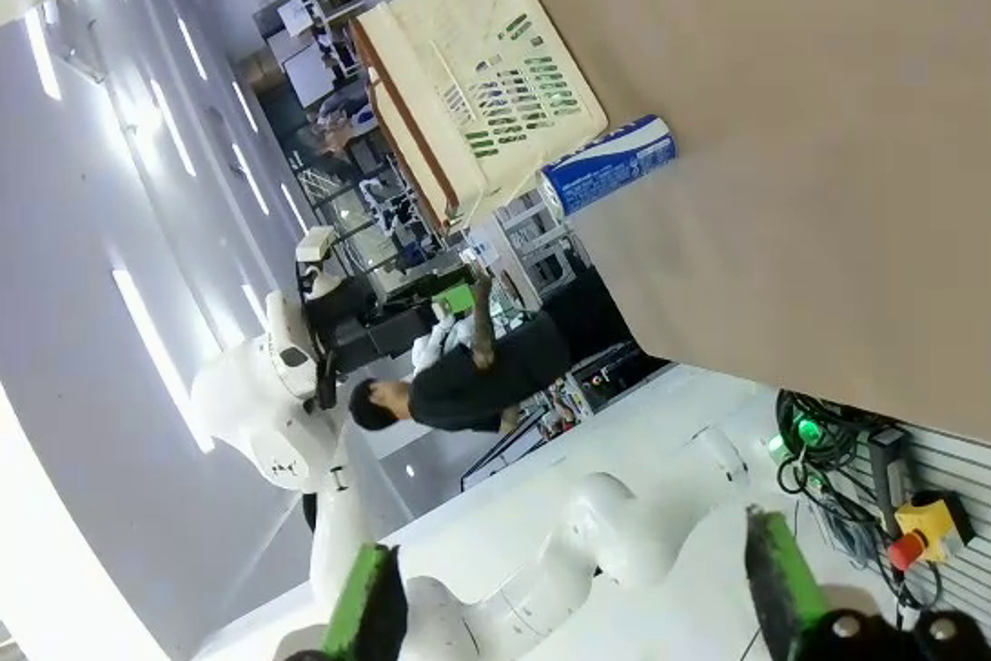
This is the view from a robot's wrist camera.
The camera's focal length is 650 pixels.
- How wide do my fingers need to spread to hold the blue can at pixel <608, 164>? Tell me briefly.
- 4.8 centimeters, roughly.
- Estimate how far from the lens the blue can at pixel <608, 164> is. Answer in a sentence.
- I'd estimate 58.0 centimeters.
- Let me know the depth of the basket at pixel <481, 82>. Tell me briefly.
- Maybe 67.3 centimeters.
